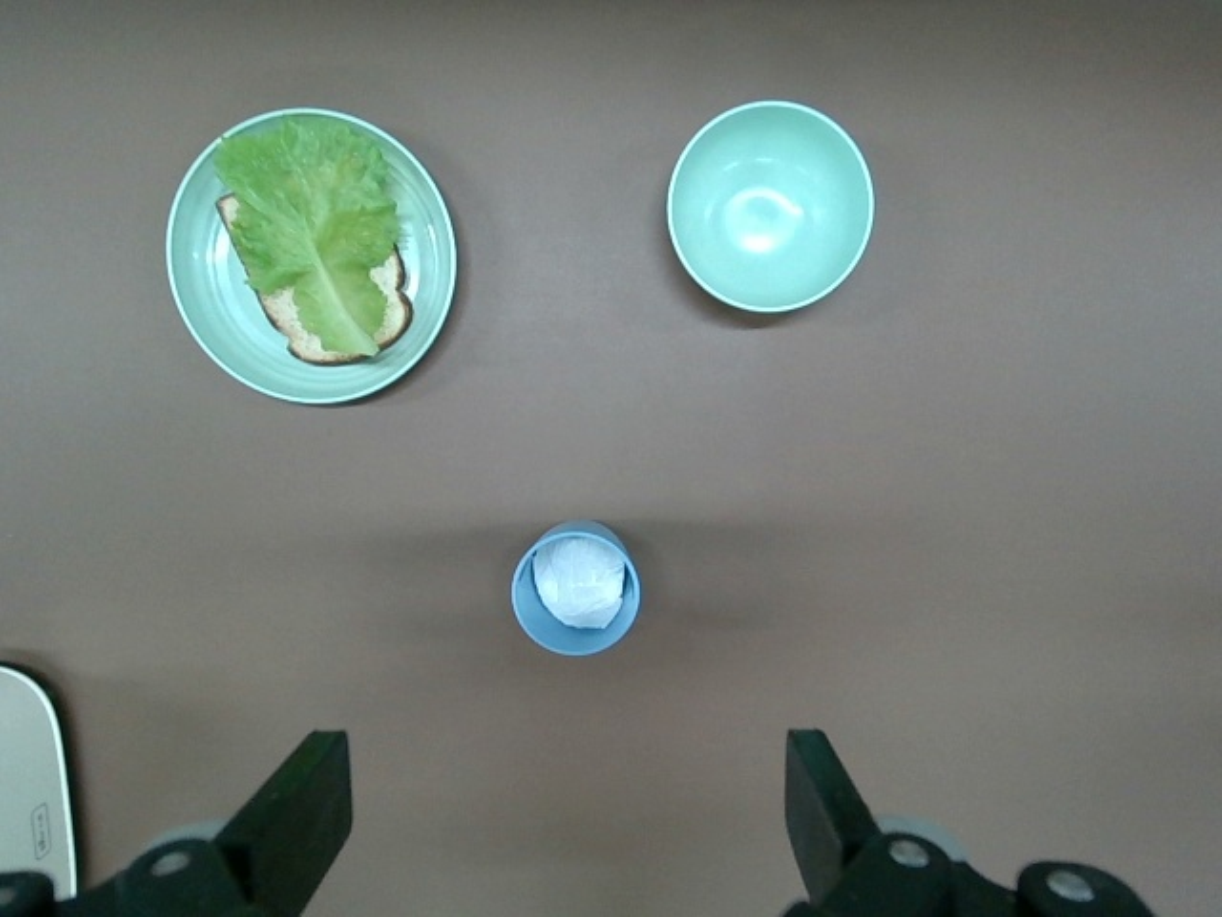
The real width of the pale green bowl at 770,205 is roughly 14 cm.
Looking through the camera, the green plate at 209,308 is about 52 cm away.
In camera coordinates, the pale green bowl at 770,205 has a depth of 52 cm.
